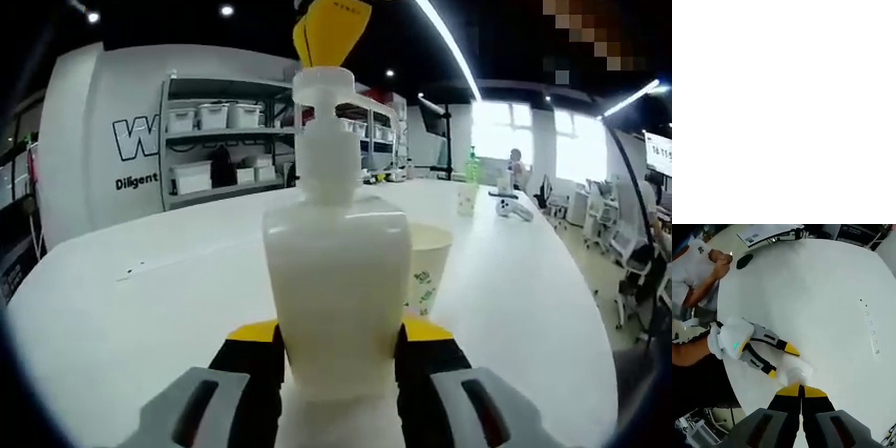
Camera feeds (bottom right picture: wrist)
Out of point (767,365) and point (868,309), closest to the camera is point (767,365).
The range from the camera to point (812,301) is 31 cm.
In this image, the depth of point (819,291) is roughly 31 cm.
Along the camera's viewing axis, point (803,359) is 29 cm out.
